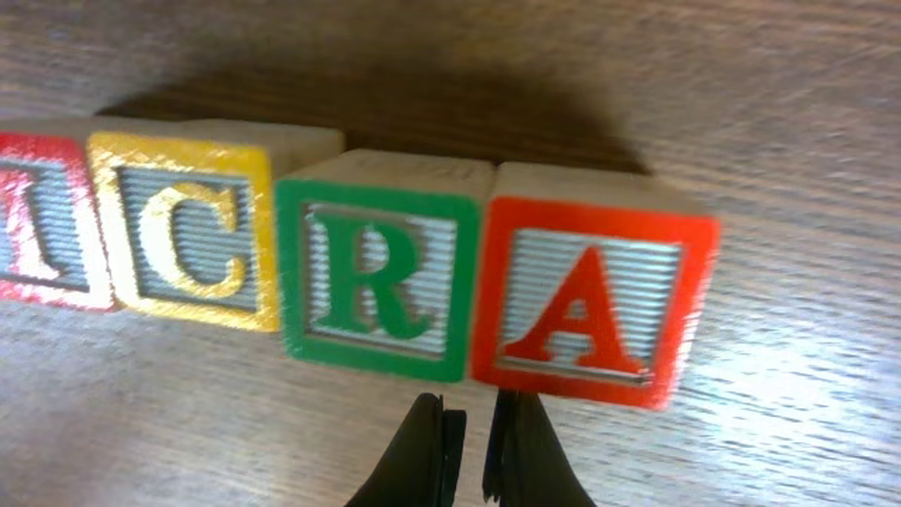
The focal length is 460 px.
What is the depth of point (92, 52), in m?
0.096
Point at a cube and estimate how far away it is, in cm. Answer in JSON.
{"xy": [380, 209], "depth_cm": 6.5}
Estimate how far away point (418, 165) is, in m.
0.082
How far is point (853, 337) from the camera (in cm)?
9.0
